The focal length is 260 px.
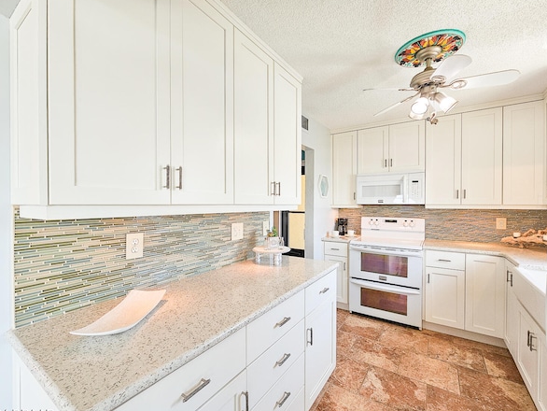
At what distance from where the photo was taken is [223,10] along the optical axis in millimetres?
1372

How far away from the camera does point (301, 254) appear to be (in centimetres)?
450

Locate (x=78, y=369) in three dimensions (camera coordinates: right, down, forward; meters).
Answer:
(-0.55, 0.46, 0.70)

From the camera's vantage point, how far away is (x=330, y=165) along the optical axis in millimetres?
3631

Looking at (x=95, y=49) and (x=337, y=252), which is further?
(x=337, y=252)

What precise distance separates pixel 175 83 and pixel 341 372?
7.61 ft

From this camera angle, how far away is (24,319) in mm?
941

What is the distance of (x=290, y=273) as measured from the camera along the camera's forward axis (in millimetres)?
1652

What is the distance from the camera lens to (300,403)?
4.85 feet

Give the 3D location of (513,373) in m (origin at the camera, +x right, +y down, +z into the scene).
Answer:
(1.93, 1.35, 2.07)

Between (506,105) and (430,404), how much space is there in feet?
9.23

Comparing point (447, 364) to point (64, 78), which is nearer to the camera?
point (64, 78)

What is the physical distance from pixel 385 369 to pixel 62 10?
283cm

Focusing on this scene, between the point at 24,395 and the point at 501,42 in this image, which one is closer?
the point at 24,395

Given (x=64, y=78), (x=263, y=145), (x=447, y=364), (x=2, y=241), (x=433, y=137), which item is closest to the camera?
(x=64, y=78)

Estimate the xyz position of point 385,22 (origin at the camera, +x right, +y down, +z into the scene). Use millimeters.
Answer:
(644, -1052, 1513)

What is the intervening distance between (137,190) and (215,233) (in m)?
0.80

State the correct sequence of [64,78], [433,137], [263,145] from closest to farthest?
[64,78], [263,145], [433,137]

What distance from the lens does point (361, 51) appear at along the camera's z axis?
1.79 metres

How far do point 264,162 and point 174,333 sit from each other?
44.1 inches

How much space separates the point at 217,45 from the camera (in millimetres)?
1337

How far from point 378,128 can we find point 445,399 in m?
2.77

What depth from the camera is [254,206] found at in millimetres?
1594
